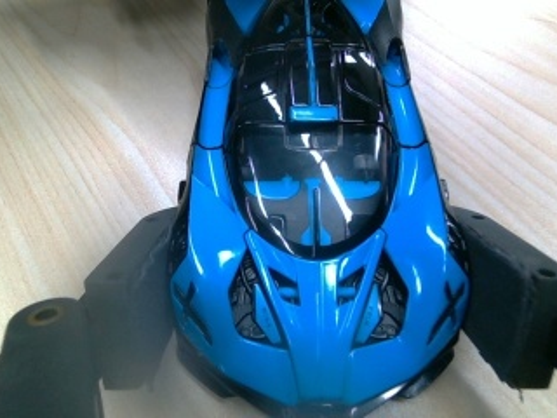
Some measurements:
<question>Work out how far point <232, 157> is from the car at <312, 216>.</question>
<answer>2.7 centimeters</answer>
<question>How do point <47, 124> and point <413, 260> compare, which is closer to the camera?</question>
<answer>Point <413, 260></answer>
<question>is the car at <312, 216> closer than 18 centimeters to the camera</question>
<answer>Yes</answer>
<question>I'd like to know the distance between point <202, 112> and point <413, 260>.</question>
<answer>6.8 centimeters</answer>
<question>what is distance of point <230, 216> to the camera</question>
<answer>8.9 centimeters</answer>
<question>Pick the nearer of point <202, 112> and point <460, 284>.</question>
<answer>Point <460, 284></answer>
